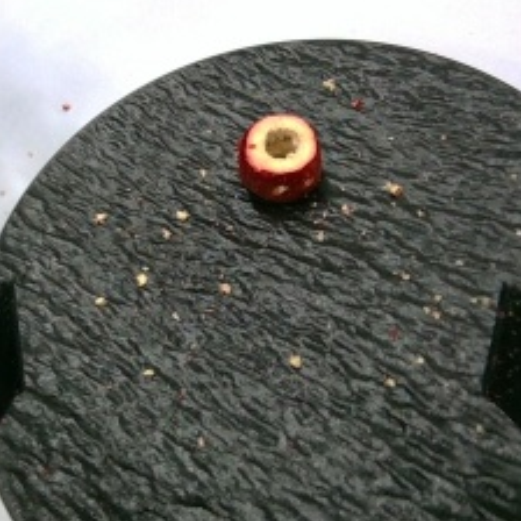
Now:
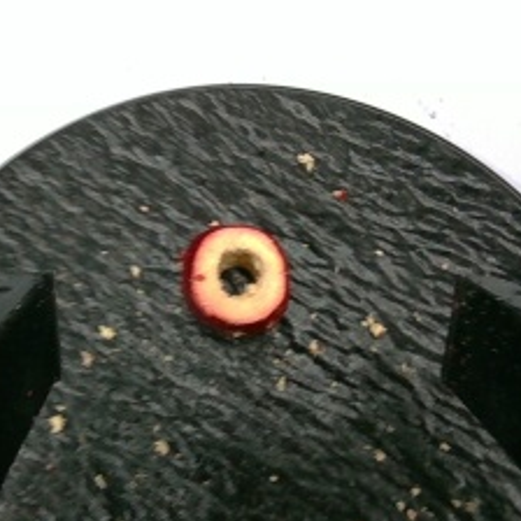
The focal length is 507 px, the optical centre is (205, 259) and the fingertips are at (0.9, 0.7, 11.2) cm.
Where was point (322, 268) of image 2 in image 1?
[345, 159]
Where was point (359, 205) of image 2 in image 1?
[372, 109]
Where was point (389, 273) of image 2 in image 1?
[400, 150]
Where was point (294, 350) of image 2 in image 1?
[329, 212]
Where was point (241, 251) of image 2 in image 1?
[282, 131]
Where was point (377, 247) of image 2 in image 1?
[389, 135]
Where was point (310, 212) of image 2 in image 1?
[332, 120]
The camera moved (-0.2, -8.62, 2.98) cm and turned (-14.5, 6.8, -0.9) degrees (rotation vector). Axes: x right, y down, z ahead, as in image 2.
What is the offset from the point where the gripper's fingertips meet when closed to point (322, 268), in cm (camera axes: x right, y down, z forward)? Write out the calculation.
In image 1: (345, 159)
Lens distortion: small
Without the rotation = (345, 159) rotated by (14.5, -6.8, 0.9) degrees = (294, 22)
Parallax in y = 22 - 268 = -246 px
Pixels from centre = 22 - 259 = -237 px
Depth = (focal length * move down - pixels from centre * move ahead) / parallax = (507 * (-8.62) - (-237) * 2.98) / (-246) = (-4370.34 - (-706.26)) / (-246) = -3664.08 / (-246) = 14.9 cm
Right of the camera = (x - centre x) * depth / focal length = (322 - 205) * 14.9 / 507 = 3.4 cm
Down from the camera = (y - centre y) * depth / focal length = (268 - 259) * 14.9 / 507 = 0.3 cm
Offset = (right, down, depth) - fingertips = (3.4, 0.3, 14.9) - (0.9, 0.7, 11.2) = (2.5, -0.4, 3.7) cm
Would closing now pinch that exact spot? no
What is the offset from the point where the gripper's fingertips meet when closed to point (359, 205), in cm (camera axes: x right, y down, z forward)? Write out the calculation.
In image 1: (372, 109)
Lens distortion: small
Without the rotation = (372, 109) rotated by (14.5, -6.8, 0.9) degrees = (326, -35)
Parallax in y = -35 - 205 = -240 px
Pixels from centre = -35 - 259 = -294 px
Depth = (focal length * move down - pixels from centre * move ahead) / parallax = (507 * (-8.62) - (-294) * 2.98) / (-240) = (-4370.34 - (-876.12)) / (-240) = -3494.22 / (-240) = 14.6 cm
Right of the camera = (x - centre x) * depth / focal length = (359 - 205) * 14.6 / 507 = 4.4 cm
Down from the camera = (y - centre y) * depth / focal length = (205 - 259) * 14.6 / 507 = -1.6 cm
Offset = (right, down, depth) - fingertips = (4.4, -1.6, 14.6) - (0.9, 0.7, 11.2) = (3.5, -2.3, 3.4) cm
Would closing now pinch that exact spot? no
